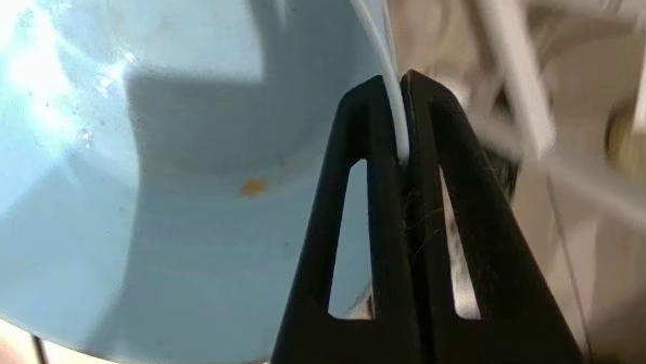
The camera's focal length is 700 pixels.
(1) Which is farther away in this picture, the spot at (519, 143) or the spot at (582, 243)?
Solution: It would be the spot at (582, 243).
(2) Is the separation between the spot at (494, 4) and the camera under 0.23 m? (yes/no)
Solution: no
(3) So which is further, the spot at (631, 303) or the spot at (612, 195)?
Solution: Probably the spot at (631, 303).
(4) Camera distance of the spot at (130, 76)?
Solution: Estimated at 0.168 m.
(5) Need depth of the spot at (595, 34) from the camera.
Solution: Around 0.765 m.
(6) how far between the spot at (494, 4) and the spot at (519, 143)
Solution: About 0.133 m, straight-line.
